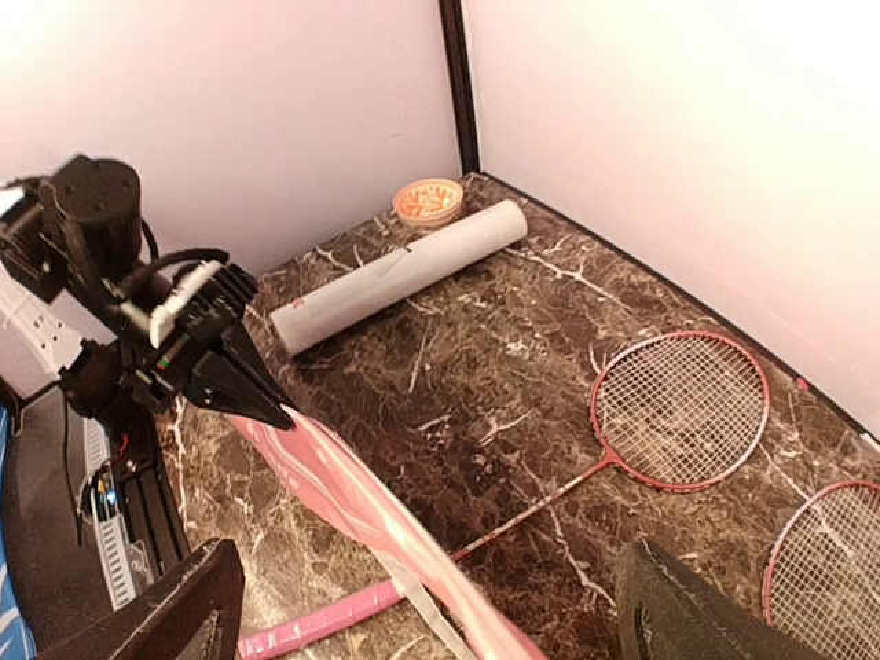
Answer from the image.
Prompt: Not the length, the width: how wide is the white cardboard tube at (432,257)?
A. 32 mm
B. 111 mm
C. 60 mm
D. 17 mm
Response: C.

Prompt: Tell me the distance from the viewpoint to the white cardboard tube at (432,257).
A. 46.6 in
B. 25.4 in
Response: B.

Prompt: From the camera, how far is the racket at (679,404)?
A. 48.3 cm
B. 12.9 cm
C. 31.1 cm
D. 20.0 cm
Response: A.

